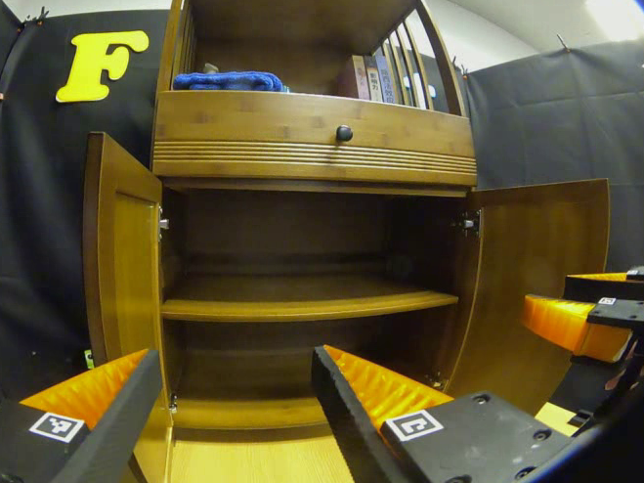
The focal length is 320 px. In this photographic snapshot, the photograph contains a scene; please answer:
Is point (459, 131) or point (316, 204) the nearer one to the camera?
point (459, 131)

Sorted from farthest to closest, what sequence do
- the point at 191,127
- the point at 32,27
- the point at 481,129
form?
the point at 481,129 > the point at 32,27 > the point at 191,127

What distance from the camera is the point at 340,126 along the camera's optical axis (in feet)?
1.432

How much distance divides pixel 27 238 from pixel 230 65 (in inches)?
33.00

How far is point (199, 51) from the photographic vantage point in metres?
0.679

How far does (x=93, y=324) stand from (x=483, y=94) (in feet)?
5.317

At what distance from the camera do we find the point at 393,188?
49.3 cm

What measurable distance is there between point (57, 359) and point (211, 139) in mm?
957

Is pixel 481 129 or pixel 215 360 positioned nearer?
pixel 215 360

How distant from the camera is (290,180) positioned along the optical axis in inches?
17.40

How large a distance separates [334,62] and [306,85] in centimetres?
14.3

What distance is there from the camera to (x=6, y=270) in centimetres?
55.7

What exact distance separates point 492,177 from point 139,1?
1664 mm

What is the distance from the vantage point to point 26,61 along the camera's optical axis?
1.620 ft

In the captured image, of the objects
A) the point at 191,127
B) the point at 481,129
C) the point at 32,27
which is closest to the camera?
the point at 191,127

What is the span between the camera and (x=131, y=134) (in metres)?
0.718

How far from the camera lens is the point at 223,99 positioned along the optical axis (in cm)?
39.9

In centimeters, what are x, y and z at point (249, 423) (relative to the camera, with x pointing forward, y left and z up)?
(52.9, 11.2, -42.8)

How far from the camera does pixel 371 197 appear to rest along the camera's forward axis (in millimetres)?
869

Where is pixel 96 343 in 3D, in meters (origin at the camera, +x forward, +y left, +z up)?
(0.150, 0.134, -0.080)

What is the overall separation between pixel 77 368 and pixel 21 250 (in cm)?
48.2

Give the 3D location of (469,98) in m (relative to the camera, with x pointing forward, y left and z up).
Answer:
(1.209, -0.744, 0.699)
